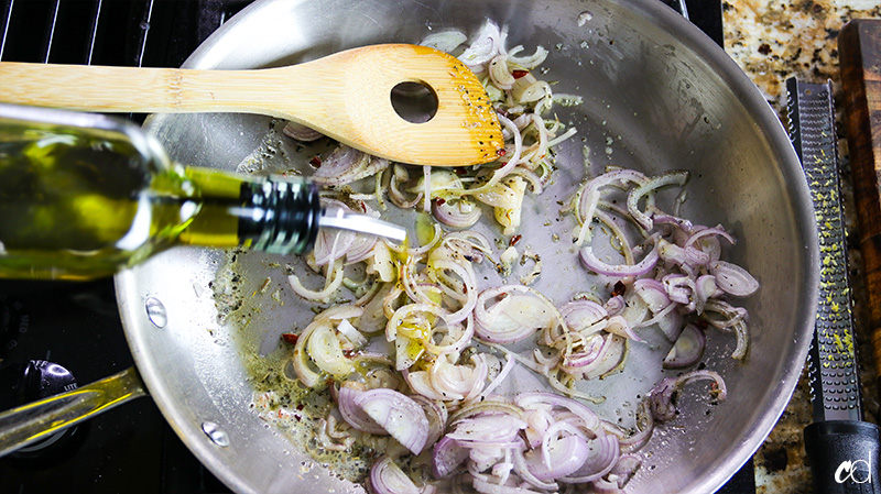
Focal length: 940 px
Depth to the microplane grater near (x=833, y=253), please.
56.9 centimetres from the camera.
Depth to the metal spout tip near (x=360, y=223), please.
42.5 centimetres from the camera.
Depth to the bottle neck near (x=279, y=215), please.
39.8 centimetres from the camera.
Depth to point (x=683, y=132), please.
61.8 centimetres from the camera.
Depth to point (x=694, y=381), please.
57.0 centimetres from the camera.
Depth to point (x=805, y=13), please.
65.5 centimetres from the camera.
